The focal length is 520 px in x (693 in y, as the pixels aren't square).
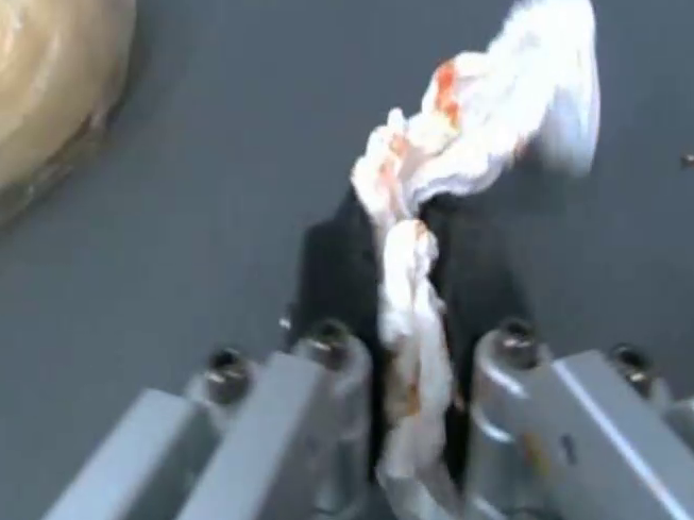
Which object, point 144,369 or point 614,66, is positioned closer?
point 144,369

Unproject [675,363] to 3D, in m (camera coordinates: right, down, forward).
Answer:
(0.073, 0.017, 0.116)

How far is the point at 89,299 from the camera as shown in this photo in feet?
0.404

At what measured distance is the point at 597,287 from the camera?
125 millimetres

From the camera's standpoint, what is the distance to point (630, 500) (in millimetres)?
63

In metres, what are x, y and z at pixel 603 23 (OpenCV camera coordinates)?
(0.085, -0.059, 0.168)

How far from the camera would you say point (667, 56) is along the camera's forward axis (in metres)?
0.161

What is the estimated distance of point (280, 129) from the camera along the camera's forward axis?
0.483 ft

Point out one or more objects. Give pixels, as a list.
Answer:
- crumpled white tissue [462, 124]

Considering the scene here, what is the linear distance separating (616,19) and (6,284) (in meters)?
0.190

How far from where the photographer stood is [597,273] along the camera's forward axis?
126 mm

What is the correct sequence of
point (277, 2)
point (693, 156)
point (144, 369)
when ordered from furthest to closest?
point (277, 2) > point (693, 156) > point (144, 369)

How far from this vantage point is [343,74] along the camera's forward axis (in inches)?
6.20

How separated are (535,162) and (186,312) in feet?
0.312

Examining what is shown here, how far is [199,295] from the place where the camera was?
0.406ft

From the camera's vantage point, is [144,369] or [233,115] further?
[233,115]

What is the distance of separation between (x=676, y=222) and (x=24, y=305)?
0.162m
